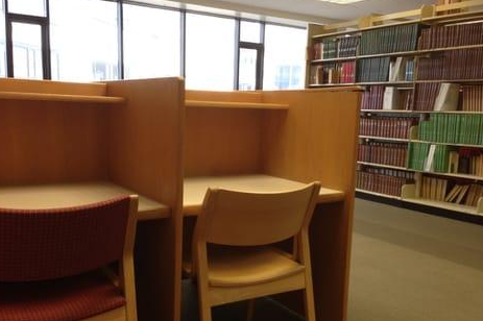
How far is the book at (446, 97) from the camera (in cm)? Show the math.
Endpoints: (446, 82), (446, 111)
True size ≈ 26.9 cm
Apparent size = 111 - 82 = 29 px
Focal length ≈ 490 px
Depth = focal length * true size / apparent size = 490 * 26.9 / 29 = 454.5 cm
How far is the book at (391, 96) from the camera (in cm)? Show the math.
Endpoints: (391, 86), (389, 110)
True size ≈ 26.2 cm
Apparent size = sqrt((391 - 389)^2 + (110 - 86)^2) = 24 px
Depth = focal length * true size / apparent size = 490 * 26.2 / 24 = 534.9 cm
